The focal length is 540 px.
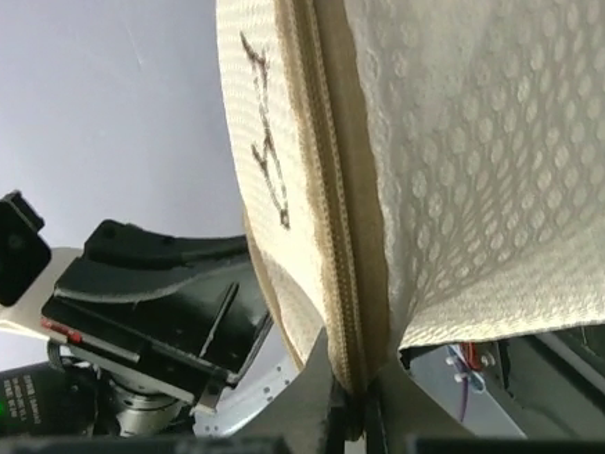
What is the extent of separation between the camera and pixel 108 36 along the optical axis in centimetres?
65.4

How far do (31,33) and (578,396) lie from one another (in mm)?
652

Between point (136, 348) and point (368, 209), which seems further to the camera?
point (136, 348)

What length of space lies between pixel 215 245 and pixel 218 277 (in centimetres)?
1.7

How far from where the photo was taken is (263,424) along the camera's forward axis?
0.263 feet

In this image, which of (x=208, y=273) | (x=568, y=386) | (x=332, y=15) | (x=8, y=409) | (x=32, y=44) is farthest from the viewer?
(x=32, y=44)

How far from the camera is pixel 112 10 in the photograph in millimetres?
646

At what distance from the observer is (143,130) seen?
70.0 cm

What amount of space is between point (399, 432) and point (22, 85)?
0.69 metres

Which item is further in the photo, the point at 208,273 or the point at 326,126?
the point at 208,273

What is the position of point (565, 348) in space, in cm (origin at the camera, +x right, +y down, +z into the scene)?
(18.1, 8.3, 35.0)

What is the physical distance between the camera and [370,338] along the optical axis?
0.10m

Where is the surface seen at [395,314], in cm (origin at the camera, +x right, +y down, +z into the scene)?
(1.8, 1.7, 10.1)

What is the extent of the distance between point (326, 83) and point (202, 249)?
184 mm

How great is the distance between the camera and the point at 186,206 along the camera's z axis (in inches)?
29.45

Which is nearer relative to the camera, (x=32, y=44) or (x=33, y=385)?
(x=33, y=385)

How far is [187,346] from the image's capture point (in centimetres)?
26.5

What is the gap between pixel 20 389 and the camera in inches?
12.18

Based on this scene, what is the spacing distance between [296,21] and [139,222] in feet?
2.27

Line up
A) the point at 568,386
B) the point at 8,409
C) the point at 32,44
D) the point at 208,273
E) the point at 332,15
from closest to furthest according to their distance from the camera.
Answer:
the point at 332,15 → the point at 208,273 → the point at 8,409 → the point at 568,386 → the point at 32,44

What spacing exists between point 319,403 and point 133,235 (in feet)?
0.73

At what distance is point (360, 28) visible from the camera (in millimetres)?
86

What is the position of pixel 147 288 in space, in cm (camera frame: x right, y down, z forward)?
(-7.0, 2.9, 25.6)
